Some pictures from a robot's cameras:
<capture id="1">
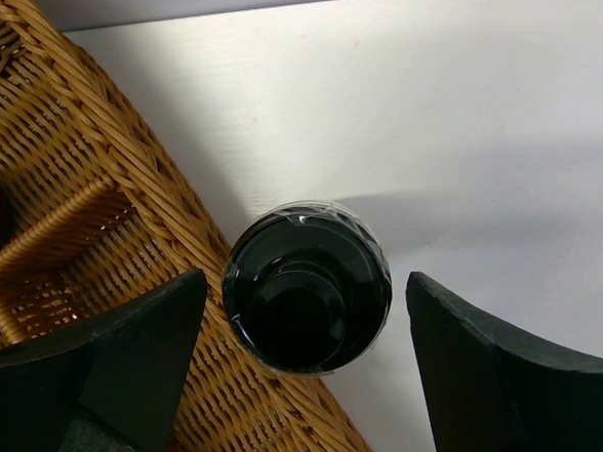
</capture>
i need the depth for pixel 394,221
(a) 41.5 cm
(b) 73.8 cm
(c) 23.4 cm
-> c
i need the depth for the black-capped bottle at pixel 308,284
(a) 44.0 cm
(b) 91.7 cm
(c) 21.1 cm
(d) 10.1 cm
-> d
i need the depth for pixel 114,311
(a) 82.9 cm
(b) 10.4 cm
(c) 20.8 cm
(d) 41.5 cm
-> b
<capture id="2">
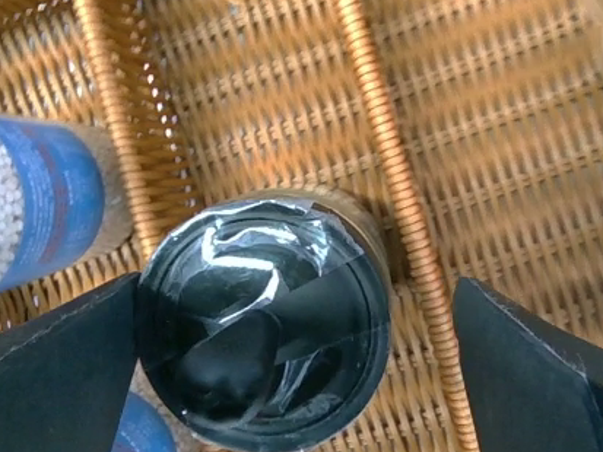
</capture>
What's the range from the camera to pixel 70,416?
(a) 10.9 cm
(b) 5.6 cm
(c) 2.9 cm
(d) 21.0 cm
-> a
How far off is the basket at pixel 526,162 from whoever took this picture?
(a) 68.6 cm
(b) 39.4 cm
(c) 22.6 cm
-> c
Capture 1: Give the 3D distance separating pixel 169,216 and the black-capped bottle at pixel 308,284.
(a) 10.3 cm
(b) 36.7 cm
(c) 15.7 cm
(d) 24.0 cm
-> a
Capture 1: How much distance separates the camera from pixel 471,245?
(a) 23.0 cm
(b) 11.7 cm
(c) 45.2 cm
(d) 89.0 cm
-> a
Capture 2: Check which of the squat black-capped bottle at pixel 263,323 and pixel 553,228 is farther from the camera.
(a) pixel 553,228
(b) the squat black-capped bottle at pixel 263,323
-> a
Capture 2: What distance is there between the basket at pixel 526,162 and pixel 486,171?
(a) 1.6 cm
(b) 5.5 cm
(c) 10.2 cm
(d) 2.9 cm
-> a
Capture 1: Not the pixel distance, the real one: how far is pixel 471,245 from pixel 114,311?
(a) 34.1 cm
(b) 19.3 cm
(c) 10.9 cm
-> b
